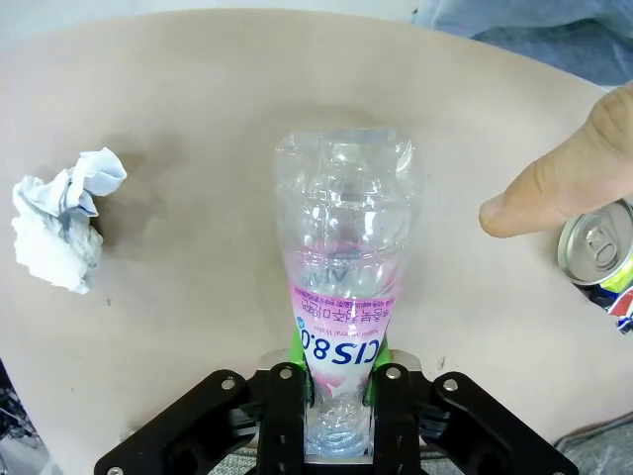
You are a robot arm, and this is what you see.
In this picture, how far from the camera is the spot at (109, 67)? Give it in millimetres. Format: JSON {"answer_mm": 132}
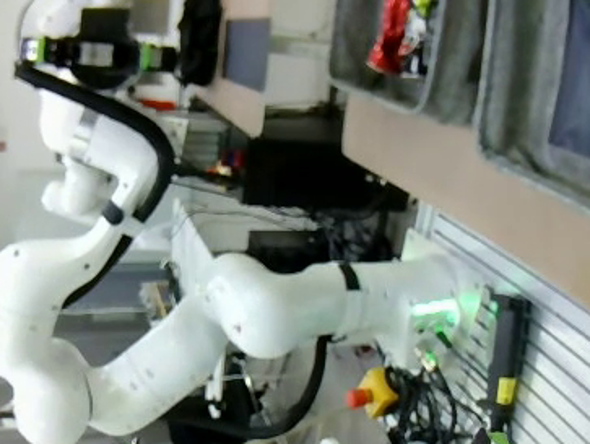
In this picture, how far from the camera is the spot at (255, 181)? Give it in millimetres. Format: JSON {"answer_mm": 1981}
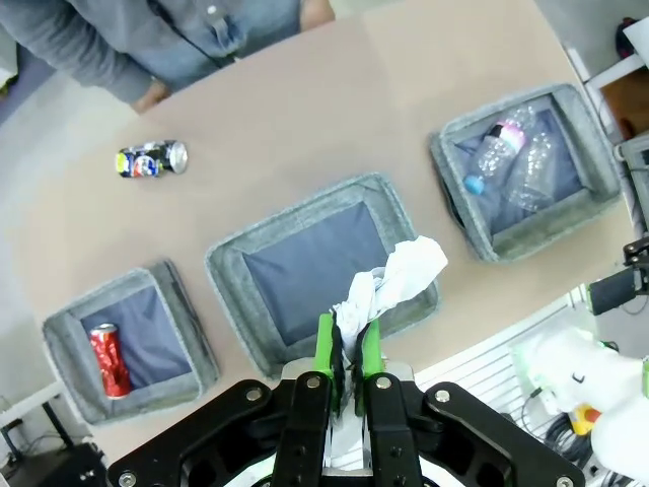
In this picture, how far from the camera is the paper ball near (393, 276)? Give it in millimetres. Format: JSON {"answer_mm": 143}
